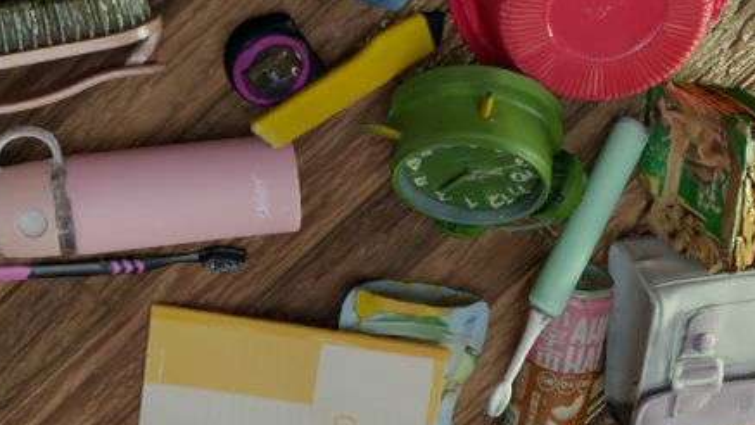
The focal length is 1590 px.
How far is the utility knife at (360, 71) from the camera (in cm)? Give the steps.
Edges: (260, 139), (446, 16)
Real span parallel to the image plane: about 14.4 cm
Span in pixels = sqrt((446 - 260)^2 + (139 - 16)^2) = 223 px
Depth = focal length * real span / span in pixels = 1590 * 14.4 / 223 = 102.7 cm
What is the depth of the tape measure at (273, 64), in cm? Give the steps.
Edges: (241, 22), (292, 96)
Real span parallel to the image plane: about 5.8 cm
Span in pixels = sqrt((292 - 241)^2 + (96 - 22)^2) = 90 px
Depth = focal length * real span / span in pixels = 1590 * 5.8 / 90 = 102.5 cm
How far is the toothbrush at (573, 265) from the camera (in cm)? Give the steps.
Edges: (638, 119), (487, 415)
Real span parallel to the image plane: about 22.4 cm
Span in pixels = sqrt((638 - 487)^2 + (415 - 119)^2) = 332 px
Depth = focal length * real span / span in pixels = 1590 * 22.4 / 332 = 107.3 cm
